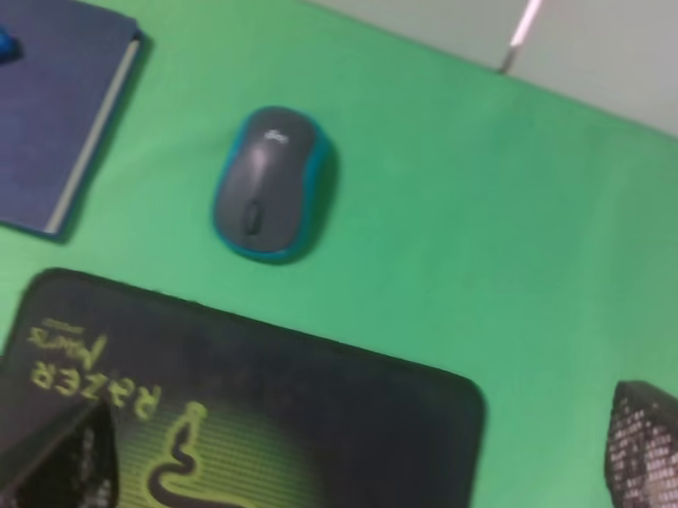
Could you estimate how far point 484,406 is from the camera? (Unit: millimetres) 374 millimetres
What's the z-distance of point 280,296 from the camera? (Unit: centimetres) 38.8 centimetres
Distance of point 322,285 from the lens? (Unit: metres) 0.391 metres
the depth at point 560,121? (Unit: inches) 16.9 inches
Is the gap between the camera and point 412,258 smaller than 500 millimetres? yes
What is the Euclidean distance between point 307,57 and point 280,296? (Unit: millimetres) 165 millimetres
